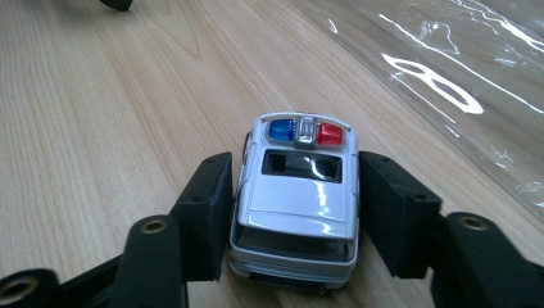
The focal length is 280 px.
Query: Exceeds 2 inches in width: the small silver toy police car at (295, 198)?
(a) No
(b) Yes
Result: (a)
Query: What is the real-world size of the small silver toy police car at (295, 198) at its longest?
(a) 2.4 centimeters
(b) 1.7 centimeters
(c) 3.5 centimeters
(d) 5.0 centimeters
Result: (d)
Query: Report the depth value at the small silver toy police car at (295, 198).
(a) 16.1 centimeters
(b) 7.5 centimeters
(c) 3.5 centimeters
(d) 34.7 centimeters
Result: (b)
